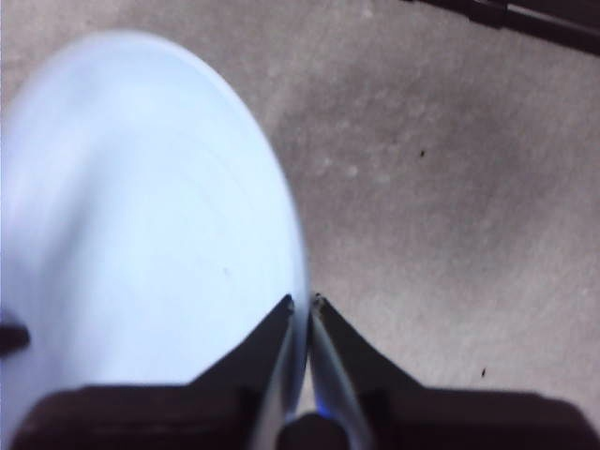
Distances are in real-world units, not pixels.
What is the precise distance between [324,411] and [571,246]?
26.5 cm

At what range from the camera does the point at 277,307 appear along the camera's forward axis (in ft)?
0.388

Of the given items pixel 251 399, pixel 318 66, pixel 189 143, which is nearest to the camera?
pixel 251 399

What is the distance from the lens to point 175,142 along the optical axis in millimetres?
169

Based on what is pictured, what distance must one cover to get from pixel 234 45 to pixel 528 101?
24.5 centimetres

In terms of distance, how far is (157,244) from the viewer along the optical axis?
17.8cm

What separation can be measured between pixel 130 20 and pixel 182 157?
0.324m

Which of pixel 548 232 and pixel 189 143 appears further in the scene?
pixel 548 232

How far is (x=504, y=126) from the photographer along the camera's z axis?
0.308 meters

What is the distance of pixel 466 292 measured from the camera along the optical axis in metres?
0.314

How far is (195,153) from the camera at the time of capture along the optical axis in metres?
0.167

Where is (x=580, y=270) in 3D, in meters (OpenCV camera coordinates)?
(0.188, 0.032, 0.292)

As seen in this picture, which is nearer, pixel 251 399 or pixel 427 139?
pixel 251 399

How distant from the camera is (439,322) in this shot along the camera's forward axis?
319 mm

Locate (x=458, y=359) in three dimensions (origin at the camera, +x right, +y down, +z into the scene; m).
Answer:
(0.112, 0.101, 0.315)

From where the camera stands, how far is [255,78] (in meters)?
0.370

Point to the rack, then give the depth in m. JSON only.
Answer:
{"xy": [525, 19], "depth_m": 0.293}
